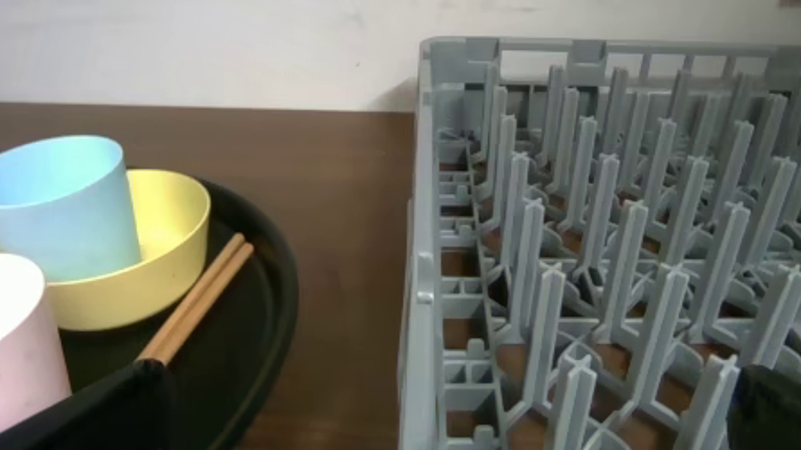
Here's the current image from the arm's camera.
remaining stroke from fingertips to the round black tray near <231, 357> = 17.1 cm.
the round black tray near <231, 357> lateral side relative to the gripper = Left.
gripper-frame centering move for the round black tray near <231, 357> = Left: 11.7 cm / down: 14.5 cm.
